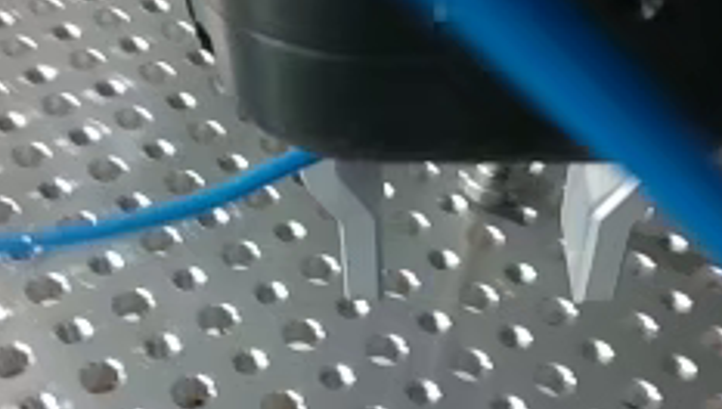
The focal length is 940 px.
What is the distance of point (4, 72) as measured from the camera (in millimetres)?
269

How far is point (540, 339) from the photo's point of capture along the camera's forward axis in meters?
0.224

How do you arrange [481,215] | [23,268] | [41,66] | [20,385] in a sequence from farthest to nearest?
[41,66]
[481,215]
[23,268]
[20,385]

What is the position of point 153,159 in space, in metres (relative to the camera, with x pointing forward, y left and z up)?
(0.252, 0.055, 0.012)

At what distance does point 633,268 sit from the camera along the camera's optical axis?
24.4 cm

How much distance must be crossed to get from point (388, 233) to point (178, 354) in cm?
6.2

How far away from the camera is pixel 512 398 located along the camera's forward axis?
0.214 metres

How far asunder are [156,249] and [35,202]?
32 millimetres

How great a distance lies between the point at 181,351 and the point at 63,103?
9.0cm

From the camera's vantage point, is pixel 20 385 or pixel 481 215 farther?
pixel 481 215

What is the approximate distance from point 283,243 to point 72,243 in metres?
0.050

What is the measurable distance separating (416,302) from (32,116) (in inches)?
4.58

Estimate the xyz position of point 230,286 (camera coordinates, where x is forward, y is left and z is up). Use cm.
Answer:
(22.7, 3.1, -2.0)

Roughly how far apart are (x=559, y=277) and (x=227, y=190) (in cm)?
8.8

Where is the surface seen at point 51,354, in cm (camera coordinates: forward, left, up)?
(21.1, 6.8, -3.3)

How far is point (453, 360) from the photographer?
21.9cm

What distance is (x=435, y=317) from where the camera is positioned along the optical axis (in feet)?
0.747

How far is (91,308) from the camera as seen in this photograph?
220mm

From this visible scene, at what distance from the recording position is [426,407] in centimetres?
21.0

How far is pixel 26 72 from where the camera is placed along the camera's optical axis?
270 millimetres

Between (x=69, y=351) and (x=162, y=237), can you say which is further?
(x=162, y=237)

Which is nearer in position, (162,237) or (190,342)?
(190,342)

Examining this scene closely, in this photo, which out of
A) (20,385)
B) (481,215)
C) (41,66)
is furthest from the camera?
(41,66)
